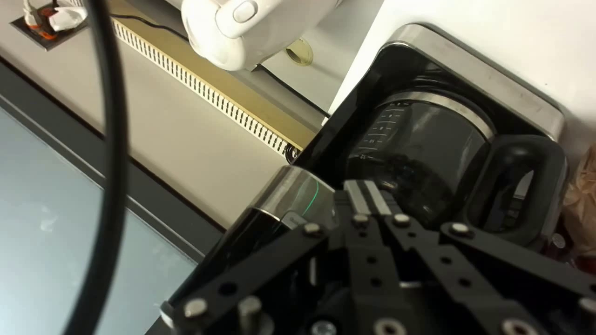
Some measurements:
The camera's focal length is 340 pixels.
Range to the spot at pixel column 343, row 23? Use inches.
The depth is 22.8 in.
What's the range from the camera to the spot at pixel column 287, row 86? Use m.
0.767 m.
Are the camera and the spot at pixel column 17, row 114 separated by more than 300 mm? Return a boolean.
True
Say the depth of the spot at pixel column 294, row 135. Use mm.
693 mm, roughly.
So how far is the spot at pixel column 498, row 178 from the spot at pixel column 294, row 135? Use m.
My estimate is 0.422 m.
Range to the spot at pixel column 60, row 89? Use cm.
Roughly 69.3 cm.
